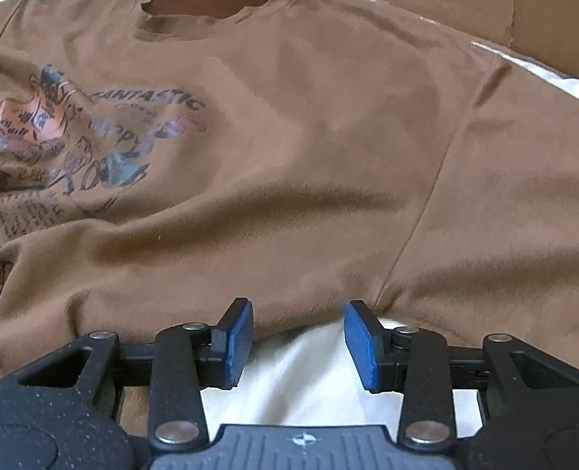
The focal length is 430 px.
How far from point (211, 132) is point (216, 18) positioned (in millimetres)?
158

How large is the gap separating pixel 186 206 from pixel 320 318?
93 millimetres

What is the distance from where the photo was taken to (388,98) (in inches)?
10.55

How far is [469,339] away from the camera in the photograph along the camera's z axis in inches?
7.02

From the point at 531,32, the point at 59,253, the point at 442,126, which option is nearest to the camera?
the point at 59,253

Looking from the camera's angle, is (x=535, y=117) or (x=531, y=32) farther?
(x=531, y=32)

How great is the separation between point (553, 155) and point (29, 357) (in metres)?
0.31

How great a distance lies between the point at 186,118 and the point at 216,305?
0.14 meters

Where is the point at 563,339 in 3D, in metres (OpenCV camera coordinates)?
(0.129, 0.052, 0.168)

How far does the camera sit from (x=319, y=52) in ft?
1.01

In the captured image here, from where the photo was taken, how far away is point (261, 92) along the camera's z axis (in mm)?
289

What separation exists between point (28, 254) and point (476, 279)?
0.24 meters

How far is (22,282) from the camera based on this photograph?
8.24 inches

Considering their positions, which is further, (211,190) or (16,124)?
(16,124)

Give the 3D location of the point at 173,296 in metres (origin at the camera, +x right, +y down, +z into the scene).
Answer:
(-0.059, 0.032, 0.212)

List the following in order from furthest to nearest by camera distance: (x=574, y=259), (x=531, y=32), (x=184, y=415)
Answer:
(x=531, y=32)
(x=574, y=259)
(x=184, y=415)

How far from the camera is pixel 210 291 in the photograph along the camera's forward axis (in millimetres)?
209

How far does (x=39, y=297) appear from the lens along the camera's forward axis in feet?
0.69

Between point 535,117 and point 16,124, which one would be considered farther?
point 16,124

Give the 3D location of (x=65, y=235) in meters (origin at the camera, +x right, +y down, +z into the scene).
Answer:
(-0.132, 0.002, 0.226)

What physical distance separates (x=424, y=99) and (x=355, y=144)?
0.217 ft

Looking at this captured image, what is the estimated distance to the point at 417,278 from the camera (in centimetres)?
19.4

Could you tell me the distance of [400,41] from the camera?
303 mm
